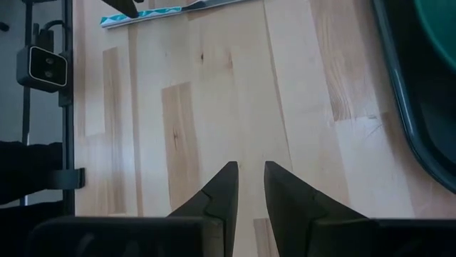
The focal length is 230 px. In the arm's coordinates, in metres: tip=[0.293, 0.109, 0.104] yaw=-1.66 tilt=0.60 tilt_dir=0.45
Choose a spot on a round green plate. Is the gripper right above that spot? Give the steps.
Round green plate: pixel (442, 24)
Spot straight below the gripper: (280, 167)
Error right in the picture ≈ 0.128 m
Error up in the picture ≈ 0.110 m
Picture right, in the arm's axes = (cos(yaw), sin(yaw)) = (cos(-1.66), sin(-1.66)) = (-0.089, -0.996)
Picture up, in the arm's axes = (-sin(yaw), cos(yaw)) = (0.996, -0.089)
Move = error right × picture right + error up × picture up = 0.128 × (-0.089, -0.996) + 0.110 × (0.996, -0.089) = (0.098, -0.137) m
Target = tip + move = (0.293, 0.109) + (0.098, -0.137) = (0.391, -0.028) m
Length of the move = √(0.098² + (-0.137)²) = 0.168 m
Lined up (within 0.02 m)? 0.168 ≥ 0.02, so no
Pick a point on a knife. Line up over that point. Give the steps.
Knife: pixel (111, 21)
Spot straight below the gripper: (280, 167)
Error right in the picture ≈ -0.210 m
Error up in the picture ≈ 0.186 m
Picture right, in the arm's axes = (cos(yaw), sin(yaw)) = (cos(-1.66), sin(-1.66)) = (-0.089, -0.996)
Picture up, in the arm's axes = (-sin(yaw), cos(yaw)) = (0.996, -0.089)
Move = error right × picture right + error up × picture up = -0.210 × (-0.089, -0.996) + 0.186 × (0.996, -0.089) = (0.204, 0.193) m
Target = tip + move = (0.293, 0.109) + (0.204, 0.193) = (0.497, 0.302) m
Length of the move = √(0.204² + 0.193²) = 0.281 m
Lined up to begin with (within 0.02 m)? 0.281 ≥ 0.02, so no
